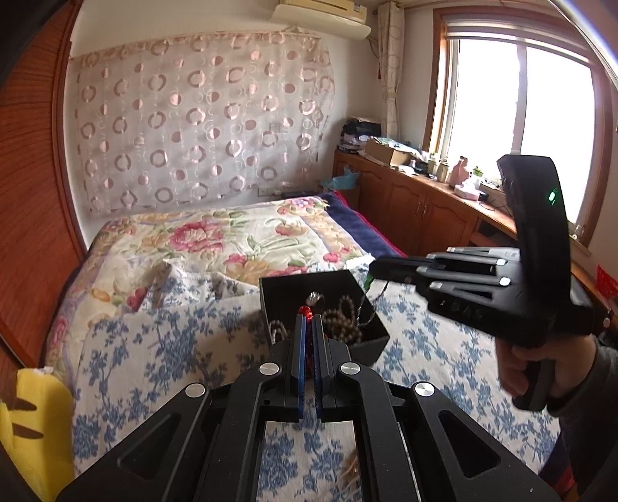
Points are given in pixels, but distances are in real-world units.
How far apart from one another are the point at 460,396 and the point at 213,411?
304mm

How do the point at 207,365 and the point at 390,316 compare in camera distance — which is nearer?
the point at 207,365

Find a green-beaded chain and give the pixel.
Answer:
[367,285]

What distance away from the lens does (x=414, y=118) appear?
1.633 meters

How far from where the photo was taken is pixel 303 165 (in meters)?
2.034

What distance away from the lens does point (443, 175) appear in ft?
4.711

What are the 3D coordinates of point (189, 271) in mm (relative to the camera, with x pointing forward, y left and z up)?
(808, 442, -31)

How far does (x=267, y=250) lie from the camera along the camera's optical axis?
97.4cm

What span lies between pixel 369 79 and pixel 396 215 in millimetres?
1463

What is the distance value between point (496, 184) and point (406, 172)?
0.690 meters

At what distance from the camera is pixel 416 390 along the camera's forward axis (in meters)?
0.062

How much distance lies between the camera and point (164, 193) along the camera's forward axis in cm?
164.7

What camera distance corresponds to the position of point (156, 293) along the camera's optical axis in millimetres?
651

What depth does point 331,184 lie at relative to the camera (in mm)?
1796

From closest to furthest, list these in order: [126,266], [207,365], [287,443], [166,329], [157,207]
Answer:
[287,443]
[207,365]
[166,329]
[126,266]
[157,207]

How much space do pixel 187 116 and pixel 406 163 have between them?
1734 mm

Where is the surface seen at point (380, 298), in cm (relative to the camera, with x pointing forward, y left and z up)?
(37.0, -11.6, -5.7)

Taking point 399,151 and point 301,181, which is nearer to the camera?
point 399,151
